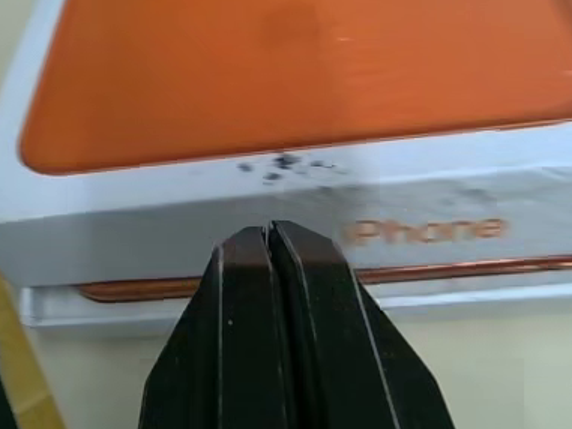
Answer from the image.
- the white box located at column 176, row 239 z-depth: 108 millimetres.
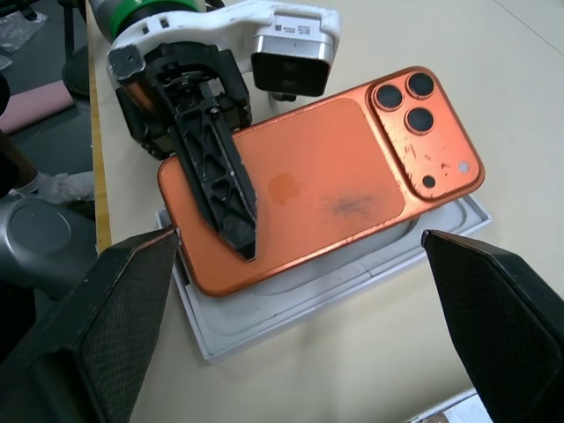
- the white tray located at column 291, row 304 z-depth: 196 millimetres.
